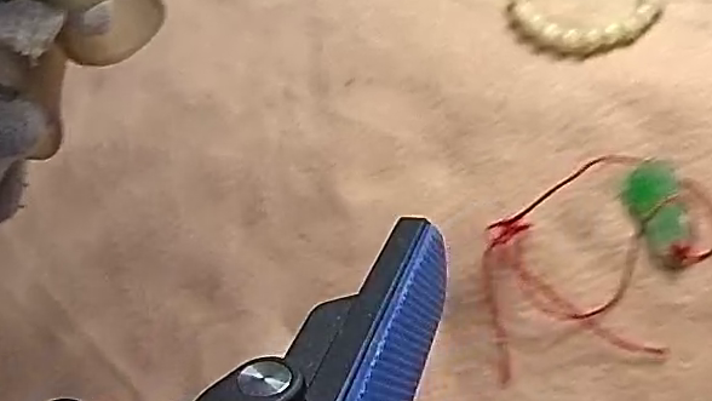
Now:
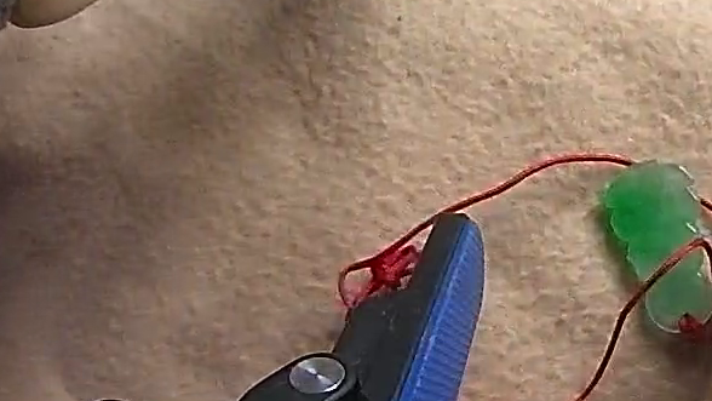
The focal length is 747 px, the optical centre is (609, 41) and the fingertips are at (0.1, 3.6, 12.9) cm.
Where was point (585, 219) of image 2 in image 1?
[616, 198]
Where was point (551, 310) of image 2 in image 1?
[597, 250]
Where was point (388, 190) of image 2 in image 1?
[501, 194]
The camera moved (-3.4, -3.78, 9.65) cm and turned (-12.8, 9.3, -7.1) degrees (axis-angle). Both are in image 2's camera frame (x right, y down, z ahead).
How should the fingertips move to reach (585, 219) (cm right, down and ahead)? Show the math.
In image 1: (616, 198)
Lens distortion: small
Without the rotation = (616, 198) rotated by (12.8, -9.3, 7.1) degrees = (486, 22)
Parallax in y = 22 - 219 = -197 px
Pixels from centre = 22 - 41 = -19 px
Depth = (focal length × move down - pixels from centre × move ahead) / parallax = (747 × (-3.78) - (-19) × 9.65) / (-197) = (-2823.66 - (-183.35)) / (-197) = -2640.31 / (-197) = 13.4 cm
Right of the camera = (x - centre x) × depth / focal length = (585 - 609) × 13.4 / 747 = -0.4 cm
Down from the camera = (y - centre y) × depth / focal length = (219 - 41) × 13.4 / 747 = 3.2 cm
From the fingertips = (right, down, depth) - fingertips = (-0.4, 3.2, 13.4) - (0.1, 3.6, 12.9) = (-0.5, -0.4, 0.5) cm
Between the fingers? maybe
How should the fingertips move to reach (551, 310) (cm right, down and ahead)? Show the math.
In image 1: (597, 250)
Lens distortion: small
Without the rotation = (597, 250) rotated by (12.8, -9.3, 7.1) degrees = (462, 70)
Parallax in y = 70 - 310 = -240 px
Pixels from centre = 70 - 41 = 29 px
Depth = (focal length × move down - pixels from centre × move ahead) / parallax = (747 × (-3.78) - 29 × 9.65) / (-240) = (-2823.66 - 279.85) / (-240) = -3103.51 / (-240) = 12.9 cm
Right of the camera ≈ -1.1 cm
Down from the camera ≈ 4.9 cm
From the fingertips = (right, down, depth) - fingertips = (-1.1, 4.9, 12.9) - (0.1, 3.6, 12.9) = (-1.2, 1.3, 0.0) cm
Between the fingers? maybe
